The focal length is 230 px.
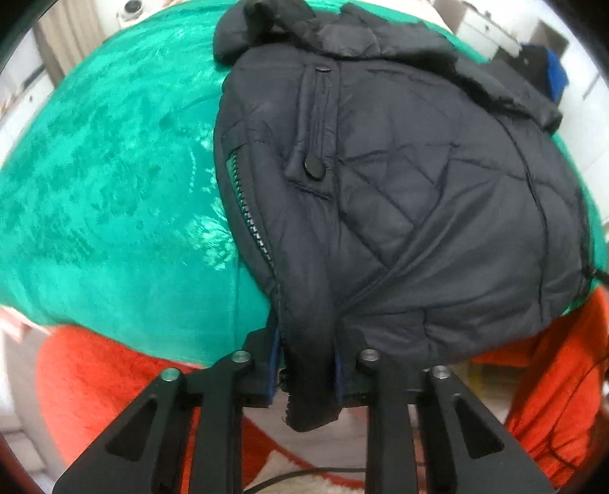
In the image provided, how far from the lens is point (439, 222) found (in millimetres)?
113

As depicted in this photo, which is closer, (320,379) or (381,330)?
(320,379)

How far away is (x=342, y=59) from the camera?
0.166 meters

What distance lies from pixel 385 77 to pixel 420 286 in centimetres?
17.9

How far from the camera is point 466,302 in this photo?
11.0 cm

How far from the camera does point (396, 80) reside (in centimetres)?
15.6

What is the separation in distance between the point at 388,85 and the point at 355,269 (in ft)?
0.526

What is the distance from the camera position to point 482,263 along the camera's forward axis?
4.50 inches

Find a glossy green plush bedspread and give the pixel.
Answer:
(106, 213)

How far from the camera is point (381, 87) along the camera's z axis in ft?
0.493

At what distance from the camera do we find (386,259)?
0.116 meters

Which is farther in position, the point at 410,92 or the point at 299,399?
the point at 410,92

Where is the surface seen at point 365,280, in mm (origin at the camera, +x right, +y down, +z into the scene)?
(32, 14, 116)

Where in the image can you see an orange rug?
(94, 372)

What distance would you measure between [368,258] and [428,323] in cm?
5.3

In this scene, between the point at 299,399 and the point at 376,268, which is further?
the point at 376,268

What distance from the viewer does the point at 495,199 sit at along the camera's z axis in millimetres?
119

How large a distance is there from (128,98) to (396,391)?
344 millimetres

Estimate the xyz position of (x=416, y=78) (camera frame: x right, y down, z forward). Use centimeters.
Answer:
(11.0, -16.9, 16.1)
